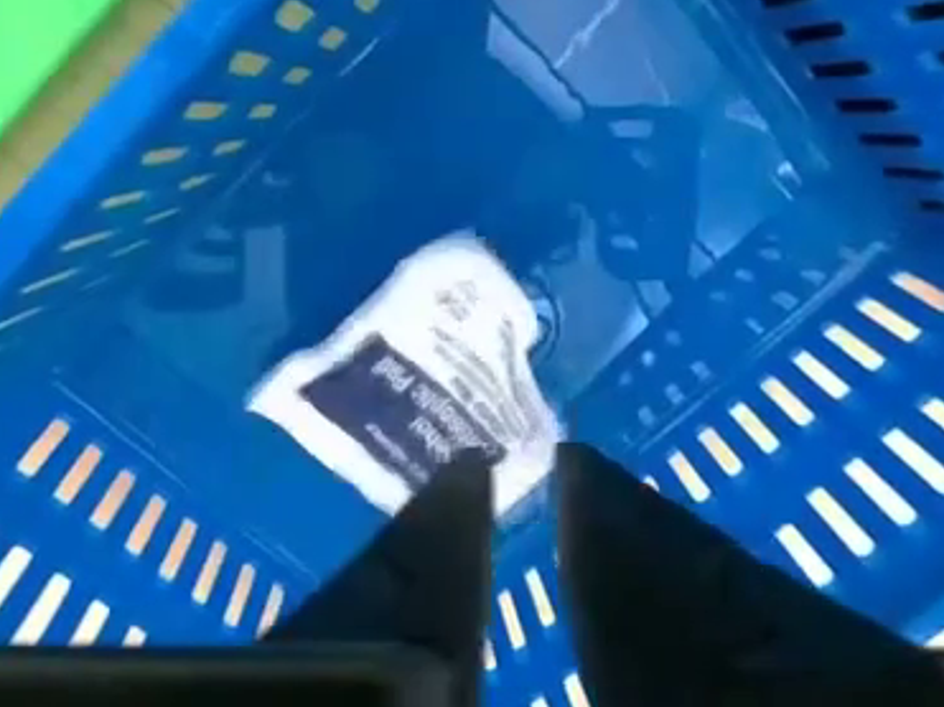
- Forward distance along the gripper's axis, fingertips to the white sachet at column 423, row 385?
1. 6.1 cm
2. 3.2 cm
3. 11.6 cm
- 2
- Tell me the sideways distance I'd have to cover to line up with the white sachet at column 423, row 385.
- 1.3 cm left
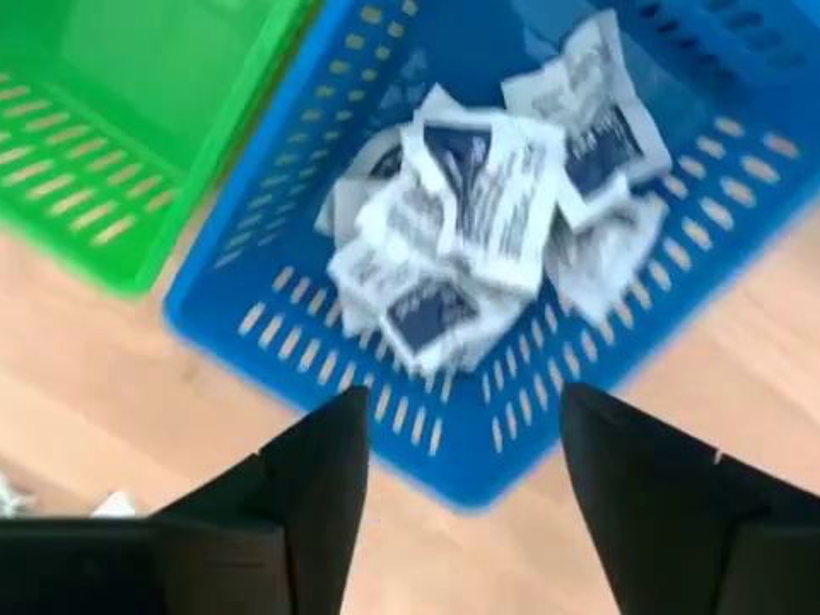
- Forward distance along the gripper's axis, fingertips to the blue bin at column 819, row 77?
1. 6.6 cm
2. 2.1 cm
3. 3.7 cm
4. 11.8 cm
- 3
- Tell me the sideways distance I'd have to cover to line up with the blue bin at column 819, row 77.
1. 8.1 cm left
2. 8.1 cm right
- 2
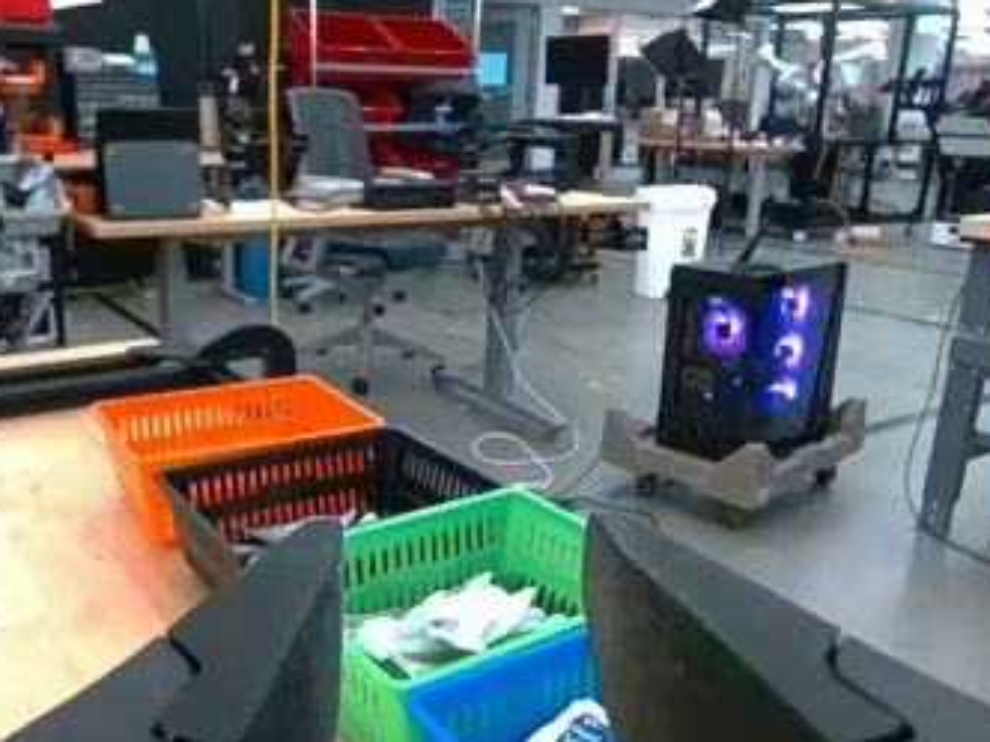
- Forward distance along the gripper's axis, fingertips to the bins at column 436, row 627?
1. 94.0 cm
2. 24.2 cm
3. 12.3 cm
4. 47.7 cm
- 2
